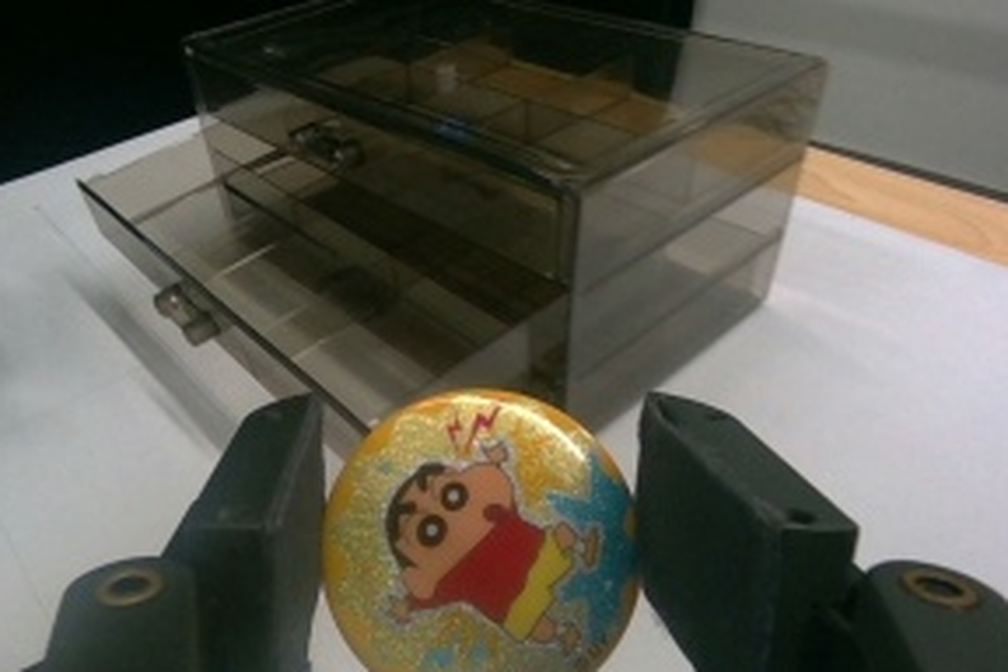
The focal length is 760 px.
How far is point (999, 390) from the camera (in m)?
0.275
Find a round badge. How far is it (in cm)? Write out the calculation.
Location: (481, 582)
Endpoints: (323, 561), (631, 546)
Size in the image = sqrt((631 - 323)**2 + (561 - 546)**2) = 308 px
Actual size ~ 3.5 cm
Depth = focal length * actual size / size in the image = 760 * 3.5 / 308 = 8.6 cm
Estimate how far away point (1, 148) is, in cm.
84.0
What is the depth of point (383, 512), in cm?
8.6
